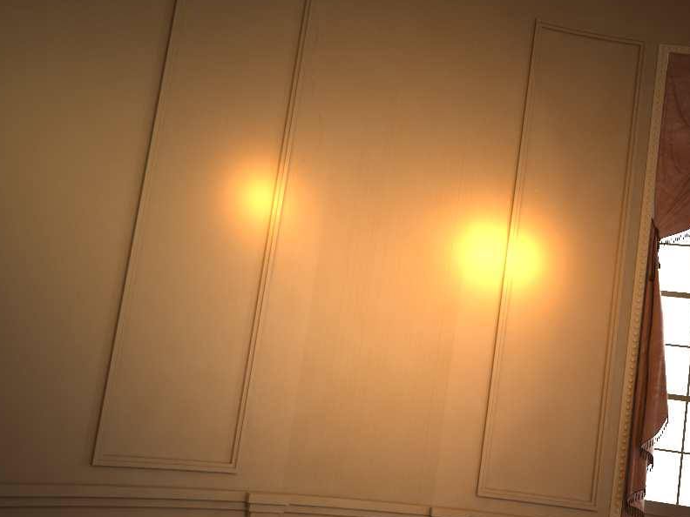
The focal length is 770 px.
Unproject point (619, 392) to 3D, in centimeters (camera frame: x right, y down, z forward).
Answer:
(157, 76, 425)

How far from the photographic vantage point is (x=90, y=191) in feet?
11.3

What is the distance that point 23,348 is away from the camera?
321 cm

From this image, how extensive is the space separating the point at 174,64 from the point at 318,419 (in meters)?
1.85

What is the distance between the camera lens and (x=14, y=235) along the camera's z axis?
320cm

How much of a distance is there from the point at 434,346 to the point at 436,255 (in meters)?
0.51

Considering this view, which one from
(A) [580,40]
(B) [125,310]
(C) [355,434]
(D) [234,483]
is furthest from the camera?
(A) [580,40]

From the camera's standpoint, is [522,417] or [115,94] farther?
[522,417]

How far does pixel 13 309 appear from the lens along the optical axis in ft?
10.5

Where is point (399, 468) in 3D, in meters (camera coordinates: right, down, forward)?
(0.29, 1.13, 4.09)

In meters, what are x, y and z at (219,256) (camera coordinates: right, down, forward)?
(-0.60, -0.01, 3.82)

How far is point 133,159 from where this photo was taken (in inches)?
141

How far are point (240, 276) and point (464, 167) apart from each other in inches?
57.3

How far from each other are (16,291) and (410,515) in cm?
223

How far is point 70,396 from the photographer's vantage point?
3.33m

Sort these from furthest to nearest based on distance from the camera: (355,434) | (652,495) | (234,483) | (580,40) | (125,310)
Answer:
(580,40) > (652,495) > (355,434) > (234,483) > (125,310)

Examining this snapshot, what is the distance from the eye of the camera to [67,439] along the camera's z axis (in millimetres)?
3319

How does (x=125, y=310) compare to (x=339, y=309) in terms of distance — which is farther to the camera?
(x=339, y=309)

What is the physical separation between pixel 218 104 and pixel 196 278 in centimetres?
85

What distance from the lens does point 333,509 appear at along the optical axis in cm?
393

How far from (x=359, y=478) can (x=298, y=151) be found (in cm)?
174

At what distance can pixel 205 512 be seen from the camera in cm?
367

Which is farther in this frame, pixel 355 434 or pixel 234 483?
pixel 355 434
